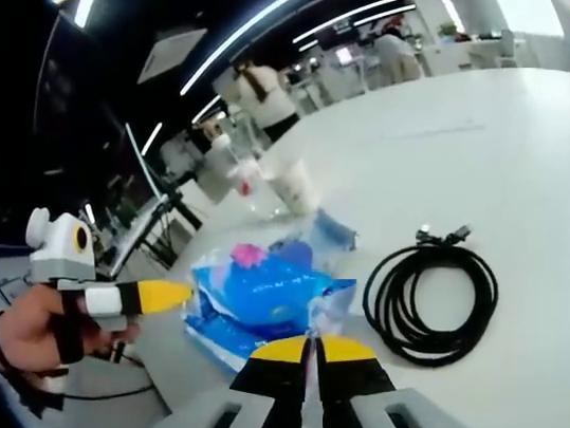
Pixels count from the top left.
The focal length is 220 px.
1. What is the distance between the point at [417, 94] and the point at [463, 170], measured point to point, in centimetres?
~47.7 cm
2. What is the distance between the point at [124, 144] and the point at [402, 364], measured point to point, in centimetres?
~75.8 cm
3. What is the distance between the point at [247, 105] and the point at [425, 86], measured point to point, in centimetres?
~169.4 cm
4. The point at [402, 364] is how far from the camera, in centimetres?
~12.3 cm
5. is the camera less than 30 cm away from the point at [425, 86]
no
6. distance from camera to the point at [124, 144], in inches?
~20.2 in
